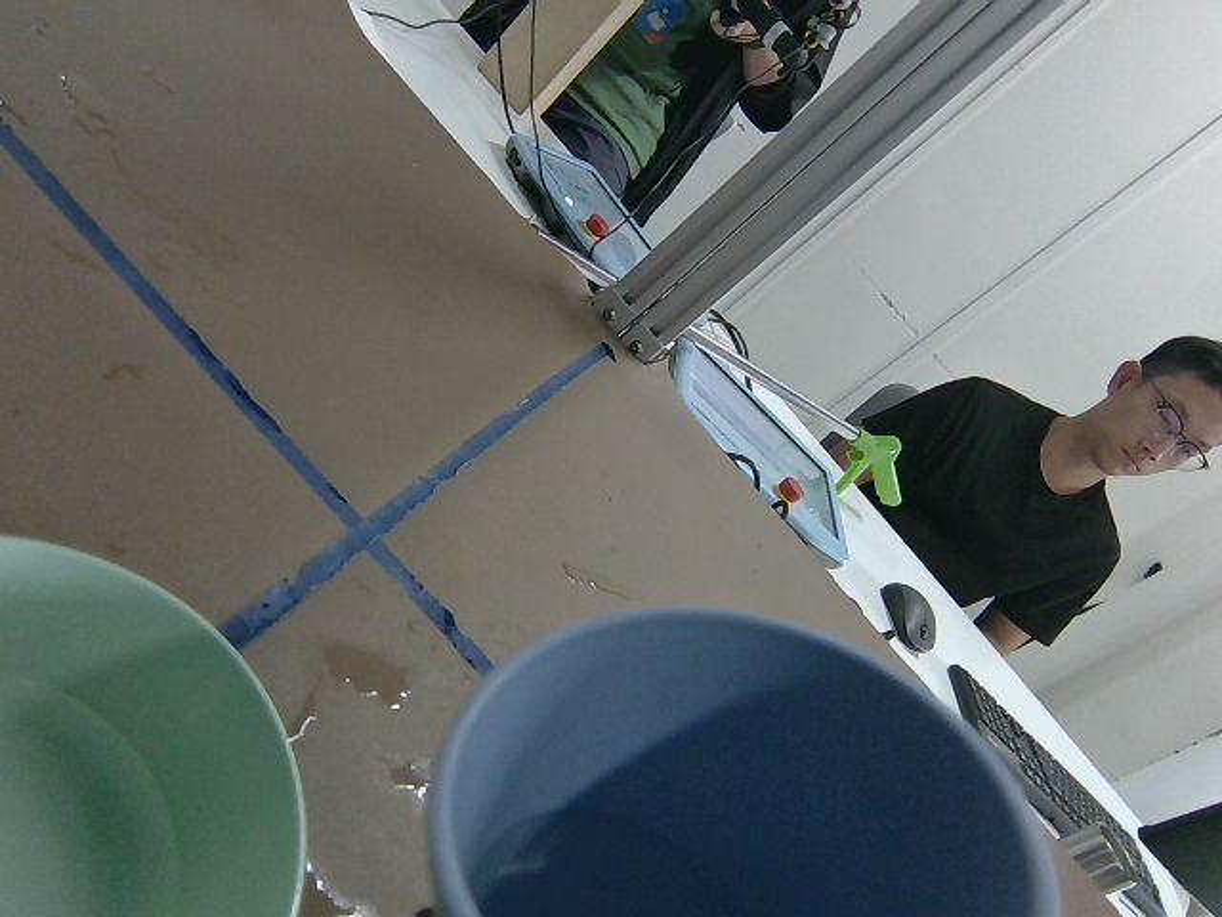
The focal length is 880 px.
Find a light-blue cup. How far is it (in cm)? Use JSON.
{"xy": [676, 763], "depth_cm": 17.7}
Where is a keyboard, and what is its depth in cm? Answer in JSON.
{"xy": [1054, 791], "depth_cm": 112.3}
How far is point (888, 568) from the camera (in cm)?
125.6
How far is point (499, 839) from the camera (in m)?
0.159
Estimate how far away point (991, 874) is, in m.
0.141
